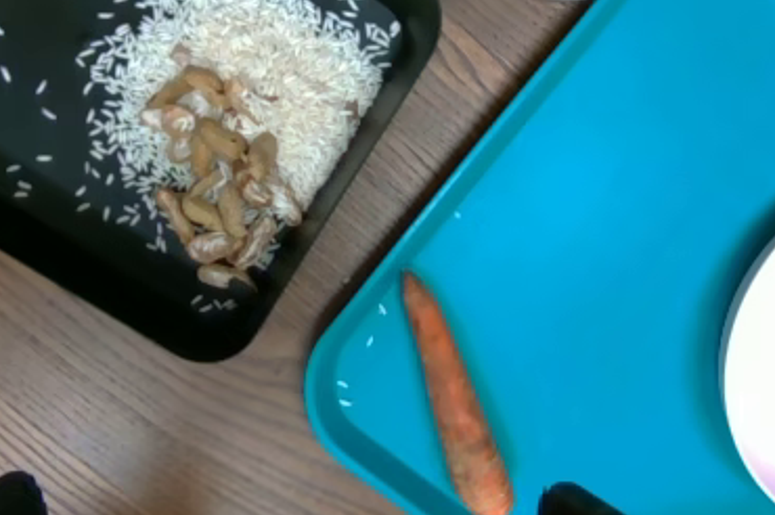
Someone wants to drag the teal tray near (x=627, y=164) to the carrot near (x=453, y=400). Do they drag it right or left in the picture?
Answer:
Left
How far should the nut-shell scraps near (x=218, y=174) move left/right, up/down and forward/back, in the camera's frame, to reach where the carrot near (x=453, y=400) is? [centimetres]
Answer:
Right: 10.7 cm; down: 10.3 cm; forward: 0.8 cm
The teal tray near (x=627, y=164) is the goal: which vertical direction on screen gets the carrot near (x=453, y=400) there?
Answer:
Up
